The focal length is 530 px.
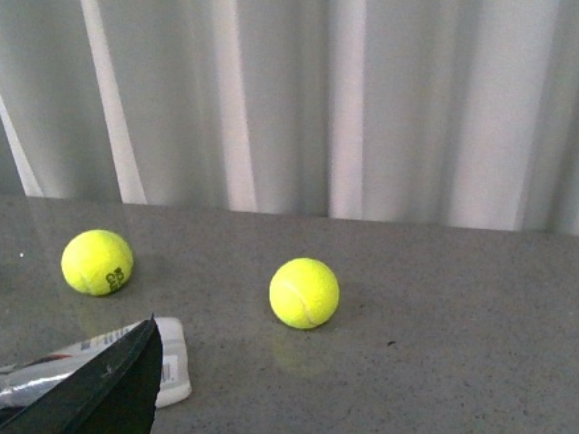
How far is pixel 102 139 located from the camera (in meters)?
0.744

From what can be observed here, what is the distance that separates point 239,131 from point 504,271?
1.196 feet

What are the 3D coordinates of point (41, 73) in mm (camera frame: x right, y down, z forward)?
(-318, -185, 701)

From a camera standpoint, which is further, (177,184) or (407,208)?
(177,184)

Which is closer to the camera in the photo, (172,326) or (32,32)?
(172,326)

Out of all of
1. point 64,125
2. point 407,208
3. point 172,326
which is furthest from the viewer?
point 64,125

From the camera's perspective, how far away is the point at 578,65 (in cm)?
57.7

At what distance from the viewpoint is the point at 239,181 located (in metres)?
0.719

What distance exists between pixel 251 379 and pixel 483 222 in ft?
1.245

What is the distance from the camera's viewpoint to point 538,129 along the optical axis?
595 millimetres

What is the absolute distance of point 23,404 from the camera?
374 millimetres

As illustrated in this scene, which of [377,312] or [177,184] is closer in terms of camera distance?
[377,312]

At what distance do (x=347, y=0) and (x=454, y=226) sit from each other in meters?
0.313

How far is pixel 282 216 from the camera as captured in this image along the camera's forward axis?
0.718 meters

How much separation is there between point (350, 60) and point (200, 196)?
0.996 feet

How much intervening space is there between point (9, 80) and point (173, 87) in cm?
20.6

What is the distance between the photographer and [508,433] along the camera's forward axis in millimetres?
400

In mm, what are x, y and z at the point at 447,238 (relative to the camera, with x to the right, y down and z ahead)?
(202, 28, 658)

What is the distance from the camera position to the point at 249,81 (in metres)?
0.631

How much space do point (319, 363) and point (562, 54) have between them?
0.425 metres

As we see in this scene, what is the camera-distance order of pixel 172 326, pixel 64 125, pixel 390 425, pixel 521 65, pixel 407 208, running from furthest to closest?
pixel 64 125 → pixel 407 208 → pixel 521 65 → pixel 172 326 → pixel 390 425

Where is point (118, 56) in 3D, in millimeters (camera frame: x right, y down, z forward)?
(-203, -192, 644)

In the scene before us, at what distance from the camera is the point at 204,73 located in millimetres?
670
